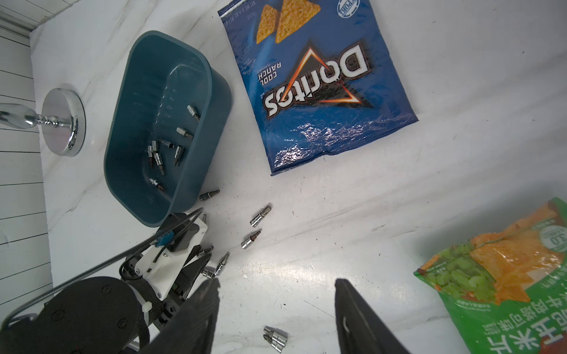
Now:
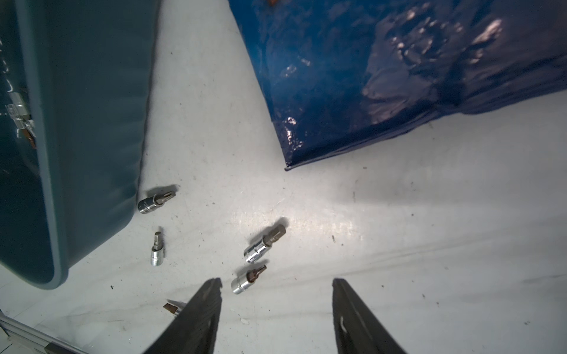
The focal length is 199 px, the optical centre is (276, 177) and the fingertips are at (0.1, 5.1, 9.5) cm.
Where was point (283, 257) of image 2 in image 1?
[269, 226]
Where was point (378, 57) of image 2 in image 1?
[299, 136]
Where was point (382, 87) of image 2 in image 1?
[302, 145]
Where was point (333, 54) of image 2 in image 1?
[286, 135]
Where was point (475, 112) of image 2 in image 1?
[333, 154]
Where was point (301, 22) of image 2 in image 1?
[277, 125]
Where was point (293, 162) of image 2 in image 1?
[274, 173]
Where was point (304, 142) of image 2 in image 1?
[278, 165]
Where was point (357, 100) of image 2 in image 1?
[294, 150]
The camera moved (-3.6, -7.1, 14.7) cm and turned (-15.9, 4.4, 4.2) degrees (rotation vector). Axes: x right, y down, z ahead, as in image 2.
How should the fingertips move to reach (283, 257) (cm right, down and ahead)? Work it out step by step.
Same point in image 1: (269, 226)
Lens distortion: small
Without the rotation = (269, 226) rotated by (15.9, -4.4, -4.2) degrees = (255, 171)
Shift in y = 171 - 257 = -86 px
Pixels from centre = 171 - 177 = -6 px
Depth = (focal length · move down - pixels from centre · move ahead) / shift = (199 · (-7.1) - (-6) · 14.7) / (-86) = (-1412.9 - (-88.2)) / (-86) = -1324.7 / (-86) = 15.4 cm
Right of the camera ≈ 0.5 cm
Down from the camera ≈ 5.8 cm
From the fingertips = (right, down, depth) - fingertips = (0.5, 5.8, 15.4) - (0.1, 5.1, 9.5) = (0.4, 0.7, 5.9) cm
Is that point where the fingertips would close? no
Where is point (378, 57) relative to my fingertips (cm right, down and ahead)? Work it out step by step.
Same point in image 1: (299, 136)
Lens distortion: small
Without the rotation = (299, 136) rotated by (15.9, -4.4, -4.2) degrees = (280, 72)
Shift in x = 280 - 378 = -98 px
Pixels from centre = 280 - 276 = 4 px
Depth = (focal length · move right - pixels from centre · move ahead) / shift = (199 · (-3.6) - 4 · 14.7) / (-98) = (-716.4 - 58.8) / (-98) = -775.2 / (-98) = 7.9 cm
Right of the camera ≈ 4.1 cm
Down from the camera ≈ -4.5 cm
From the fingertips = (right, down, depth) - fingertips = (4.1, -4.5, 7.9) - (0.1, 5.1, 9.5) = (4.0, -9.6, -1.6) cm
Is that point where the fingertips would close? no
